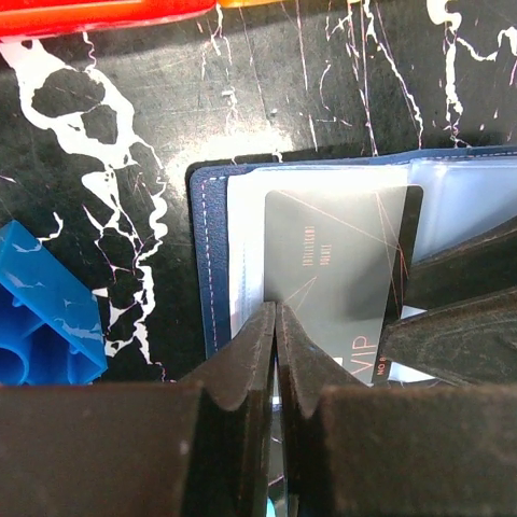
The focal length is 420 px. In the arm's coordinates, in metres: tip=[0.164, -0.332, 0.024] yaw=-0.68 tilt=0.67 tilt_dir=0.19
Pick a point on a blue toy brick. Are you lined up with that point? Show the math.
Blue toy brick: pixel (21, 320)
Spot straight below the gripper: (274, 313)
Gap right in the image ~ -0.073 m
Gap up in the image ~ 0.026 m
Image right, in the arm's axes = (cos(yaw), sin(yaw)) = (cos(-0.68), sin(-0.68)) = (0.778, -0.629)
Image up, in the arm's axes = (-sin(yaw), cos(yaw)) = (0.629, 0.778)
Move = gap right * image right + gap up * image up = -0.073 * (0.778, -0.629) + 0.026 * (0.629, 0.778) = (-0.040, 0.066) m
Goal = tip + move = (0.164, -0.332) + (-0.040, 0.066) = (0.124, -0.266) m
Distance to move = sqrt((-0.040)**2 + 0.066**2) = 0.077 m
Lined up (within 0.02 m)? 0.077 >= 0.02, so no
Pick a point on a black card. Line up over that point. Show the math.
Black card: pixel (338, 245)
Spot straight below the gripper: (274, 313)
Gap right in the image ~ 0.024 m
Gap up in the image ~ 0.022 m
Image right, in the arm's axes = (cos(yaw), sin(yaw)) = (cos(-0.68), sin(-0.68)) = (0.778, -0.629)
Image up, in the arm's axes = (-sin(yaw), cos(yaw)) = (0.629, 0.778)
Move = gap right * image right + gap up * image up = 0.024 * (0.778, -0.629) + 0.022 * (0.629, 0.778) = (0.033, 0.002) m
Goal = tip + move = (0.164, -0.332) + (0.033, 0.002) = (0.197, -0.330) m
Distance to move = sqrt(0.033**2 + 0.002**2) = 0.033 m
Lined up before moving (within 0.02 m)? 0.033 >= 0.02, so no
